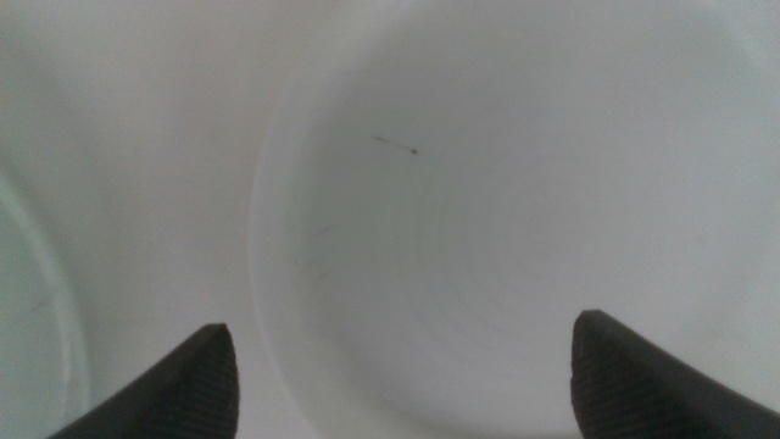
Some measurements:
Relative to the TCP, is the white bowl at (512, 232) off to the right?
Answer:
Yes.
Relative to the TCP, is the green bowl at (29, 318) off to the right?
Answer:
No.
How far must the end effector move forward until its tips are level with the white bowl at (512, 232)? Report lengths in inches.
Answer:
Approximately 2.4 inches.
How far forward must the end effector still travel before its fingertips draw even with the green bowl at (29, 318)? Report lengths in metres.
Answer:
0.037 metres or so.
